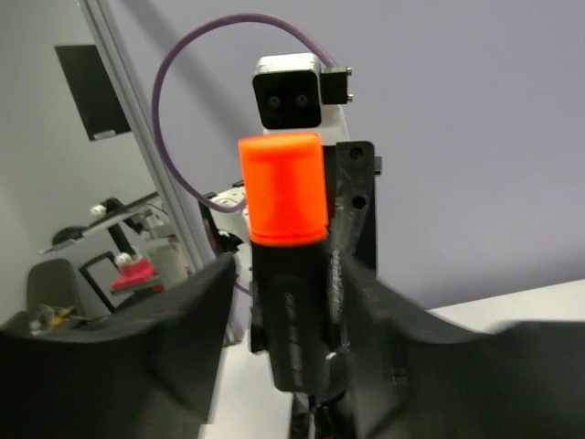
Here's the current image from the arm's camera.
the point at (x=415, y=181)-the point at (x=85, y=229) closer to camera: The point at (x=415, y=181)
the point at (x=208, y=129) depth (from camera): 0.73 m
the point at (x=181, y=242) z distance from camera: 0.82 m
